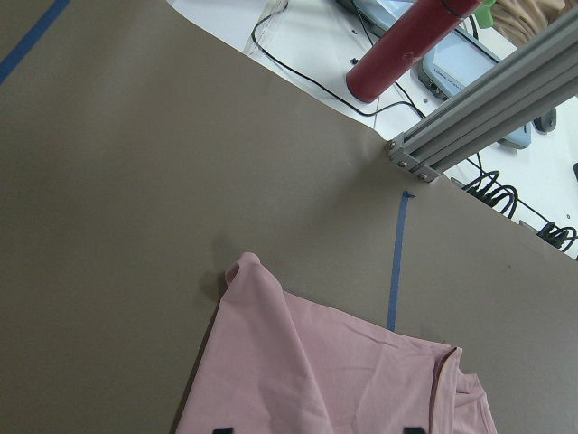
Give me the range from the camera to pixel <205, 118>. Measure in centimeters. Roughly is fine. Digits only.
40

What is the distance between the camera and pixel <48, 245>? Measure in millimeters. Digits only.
297

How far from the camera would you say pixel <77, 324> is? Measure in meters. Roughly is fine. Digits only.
0.29

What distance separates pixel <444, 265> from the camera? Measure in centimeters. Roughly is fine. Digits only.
49

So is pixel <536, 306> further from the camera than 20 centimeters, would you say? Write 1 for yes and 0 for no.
1

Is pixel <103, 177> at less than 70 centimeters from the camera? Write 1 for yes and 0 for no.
1

